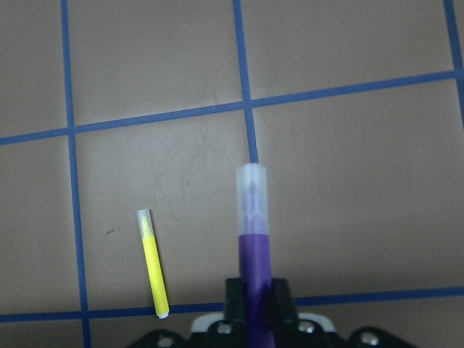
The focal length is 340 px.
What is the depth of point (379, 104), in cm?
38.6
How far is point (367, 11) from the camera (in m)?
0.395
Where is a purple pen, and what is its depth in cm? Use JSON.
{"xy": [251, 188], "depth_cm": 16.3}
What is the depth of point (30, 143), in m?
0.454
